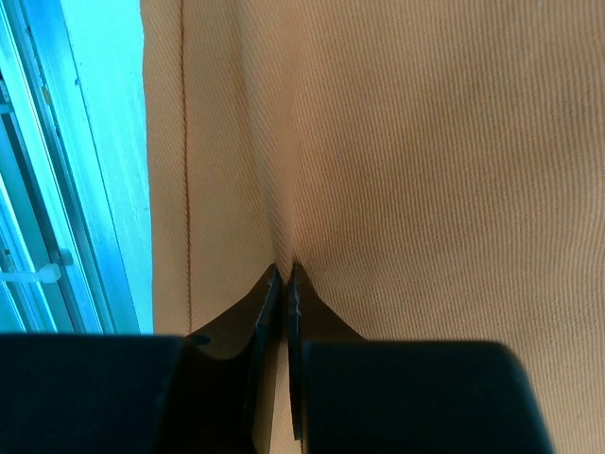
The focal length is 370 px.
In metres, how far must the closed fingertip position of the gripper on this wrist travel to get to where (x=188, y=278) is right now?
0.04

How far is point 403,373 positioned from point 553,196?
12.0cm

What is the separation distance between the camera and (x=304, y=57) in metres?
0.12

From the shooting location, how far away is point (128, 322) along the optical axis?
173 millimetres

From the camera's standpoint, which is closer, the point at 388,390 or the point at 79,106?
the point at 388,390

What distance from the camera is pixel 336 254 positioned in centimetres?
13.9

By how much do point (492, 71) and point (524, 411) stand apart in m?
0.11

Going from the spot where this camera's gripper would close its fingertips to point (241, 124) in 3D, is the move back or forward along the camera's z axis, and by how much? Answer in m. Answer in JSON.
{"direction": "back", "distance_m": 0.022}

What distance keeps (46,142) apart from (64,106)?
0.02 metres

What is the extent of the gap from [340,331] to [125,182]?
0.10 meters

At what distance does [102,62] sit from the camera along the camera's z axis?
12.4 centimetres

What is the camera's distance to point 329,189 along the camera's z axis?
13.1cm

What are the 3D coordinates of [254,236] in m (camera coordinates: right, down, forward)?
(-0.018, 0.002, 0.140)

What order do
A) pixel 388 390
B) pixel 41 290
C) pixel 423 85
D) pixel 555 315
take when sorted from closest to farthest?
pixel 388 390, pixel 423 85, pixel 555 315, pixel 41 290

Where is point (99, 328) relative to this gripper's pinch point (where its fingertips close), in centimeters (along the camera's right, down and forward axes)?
(-9.2, 3.0, 2.9)

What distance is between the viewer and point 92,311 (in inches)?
6.87

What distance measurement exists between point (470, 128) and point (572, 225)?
0.162ft

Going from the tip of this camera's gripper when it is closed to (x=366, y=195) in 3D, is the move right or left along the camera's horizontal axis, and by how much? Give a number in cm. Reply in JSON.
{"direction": "right", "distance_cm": 2.9}

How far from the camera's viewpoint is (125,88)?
127mm

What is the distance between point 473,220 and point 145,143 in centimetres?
12.1

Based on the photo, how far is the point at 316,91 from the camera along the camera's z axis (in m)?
0.12

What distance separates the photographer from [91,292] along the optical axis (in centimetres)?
17.0

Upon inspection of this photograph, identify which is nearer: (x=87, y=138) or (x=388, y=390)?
(x=388, y=390)

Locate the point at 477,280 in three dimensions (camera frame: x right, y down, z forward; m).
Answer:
(0.065, 0.018, 0.137)

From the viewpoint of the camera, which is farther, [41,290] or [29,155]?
[41,290]

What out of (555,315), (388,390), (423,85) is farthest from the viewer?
(555,315)

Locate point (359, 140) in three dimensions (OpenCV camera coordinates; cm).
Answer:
(1.9, -3.1, 12.4)
